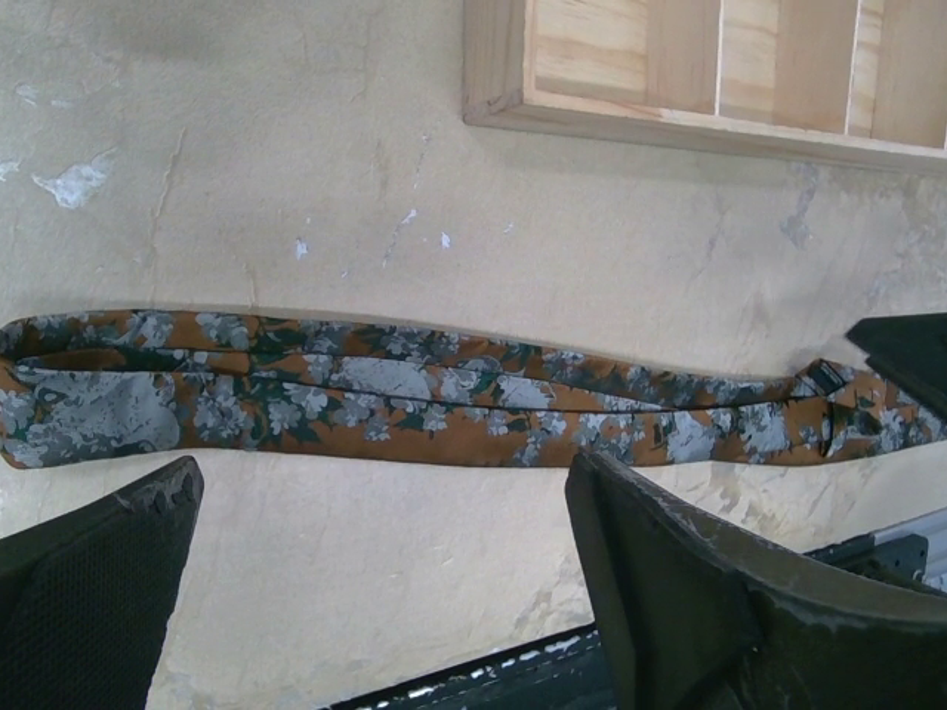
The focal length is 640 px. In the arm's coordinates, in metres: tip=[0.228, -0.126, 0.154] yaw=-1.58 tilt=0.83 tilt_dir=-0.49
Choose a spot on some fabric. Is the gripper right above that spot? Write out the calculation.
Fabric: at (117, 383)
Spot straight below the gripper: (264, 386)
Offset right in the image: about -0.056 m
Offset up in the image: about 0.008 m
Image right, in the arm's axes = (cos(yaw), sin(yaw)) = (cos(-1.58), sin(-1.58)) = (-0.009, -1.000)
Image up, in the arm's axes = (-sin(yaw), cos(yaw)) = (1.000, -0.009)
Move = offset right * image right + offset up * image up = -0.056 * (-0.009, -1.000) + 0.008 * (1.000, -0.009) = (0.009, 0.056) m
New position = tip + move = (0.228, -0.126) + (0.009, 0.056) = (0.237, -0.070) m
Distance to move = sqrt(0.009^2 + 0.056^2) = 0.057 m
Lined up (within 0.02 m)? 0.057 >= 0.02, so no
